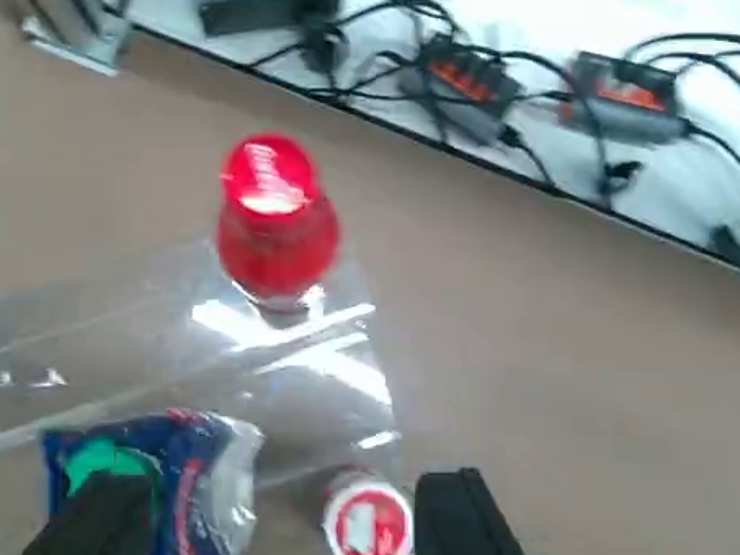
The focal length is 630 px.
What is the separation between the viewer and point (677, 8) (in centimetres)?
58.6

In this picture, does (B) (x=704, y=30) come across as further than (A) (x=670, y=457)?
Yes

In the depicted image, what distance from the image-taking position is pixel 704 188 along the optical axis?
1.864ft

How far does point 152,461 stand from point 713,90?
57.0 cm

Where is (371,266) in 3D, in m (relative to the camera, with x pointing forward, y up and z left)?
(0.527, 0.009, -0.001)

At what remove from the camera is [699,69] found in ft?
1.904

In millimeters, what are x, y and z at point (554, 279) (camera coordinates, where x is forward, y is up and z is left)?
(543, -2, -154)

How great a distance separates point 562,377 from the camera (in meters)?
0.531

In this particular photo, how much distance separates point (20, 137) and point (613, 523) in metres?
0.582

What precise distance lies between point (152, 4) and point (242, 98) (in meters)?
0.117

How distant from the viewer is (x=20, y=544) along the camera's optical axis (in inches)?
18.39

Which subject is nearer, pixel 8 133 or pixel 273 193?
pixel 273 193

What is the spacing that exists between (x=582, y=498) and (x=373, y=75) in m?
0.393

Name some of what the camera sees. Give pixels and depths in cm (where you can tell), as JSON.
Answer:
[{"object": "carton", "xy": [164, 480]}, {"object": "stand", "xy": [129, 358], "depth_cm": 35.3}]

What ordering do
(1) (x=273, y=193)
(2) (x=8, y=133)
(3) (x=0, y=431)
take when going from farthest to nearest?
(2) (x=8, y=133)
(3) (x=0, y=431)
(1) (x=273, y=193)

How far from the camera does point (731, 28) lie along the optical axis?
0.589 metres

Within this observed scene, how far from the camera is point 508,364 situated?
528 millimetres

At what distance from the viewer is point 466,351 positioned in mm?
526
